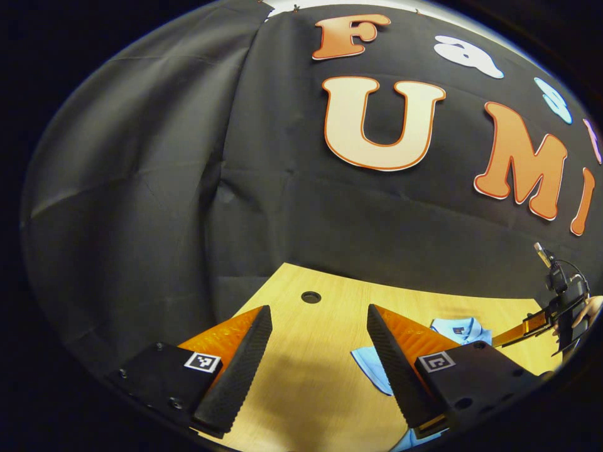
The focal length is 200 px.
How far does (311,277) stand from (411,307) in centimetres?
31.8

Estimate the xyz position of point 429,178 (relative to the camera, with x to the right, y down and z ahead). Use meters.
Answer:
(0.324, -0.142, 0.424)

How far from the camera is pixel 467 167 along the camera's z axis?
1.179ft

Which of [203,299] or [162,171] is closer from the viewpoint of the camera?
[162,171]

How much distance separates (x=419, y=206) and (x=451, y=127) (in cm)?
26.7

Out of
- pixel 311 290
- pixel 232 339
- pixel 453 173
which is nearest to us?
pixel 232 339

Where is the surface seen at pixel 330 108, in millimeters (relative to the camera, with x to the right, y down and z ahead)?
(72, -381, 476)

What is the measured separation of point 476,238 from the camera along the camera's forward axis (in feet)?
1.340

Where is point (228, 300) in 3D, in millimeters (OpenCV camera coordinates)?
(-272, 303, 653)

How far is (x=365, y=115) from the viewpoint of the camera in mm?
445

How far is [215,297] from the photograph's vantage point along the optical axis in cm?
63.3

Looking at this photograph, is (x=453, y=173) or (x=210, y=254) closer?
(x=453, y=173)

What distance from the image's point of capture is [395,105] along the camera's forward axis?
1.299ft

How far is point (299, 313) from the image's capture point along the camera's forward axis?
0.444 metres

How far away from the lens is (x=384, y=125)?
43.3 cm

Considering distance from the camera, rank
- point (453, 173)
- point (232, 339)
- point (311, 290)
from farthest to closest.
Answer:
point (311, 290), point (453, 173), point (232, 339)

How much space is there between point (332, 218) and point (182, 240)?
443 mm

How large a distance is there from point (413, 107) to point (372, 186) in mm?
284

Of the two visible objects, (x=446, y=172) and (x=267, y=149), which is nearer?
(x=446, y=172)

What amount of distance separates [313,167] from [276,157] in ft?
0.389

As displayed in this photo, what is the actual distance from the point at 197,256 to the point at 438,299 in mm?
759

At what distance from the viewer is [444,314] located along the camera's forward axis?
0.413m

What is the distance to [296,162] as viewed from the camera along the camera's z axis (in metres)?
0.577
